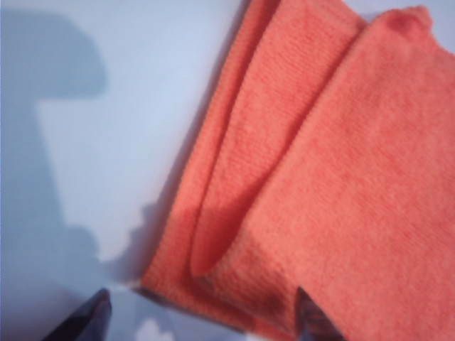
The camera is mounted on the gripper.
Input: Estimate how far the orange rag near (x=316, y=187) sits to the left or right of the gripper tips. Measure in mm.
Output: right 43 mm
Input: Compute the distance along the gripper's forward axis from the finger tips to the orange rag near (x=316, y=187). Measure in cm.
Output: about 4.8 cm
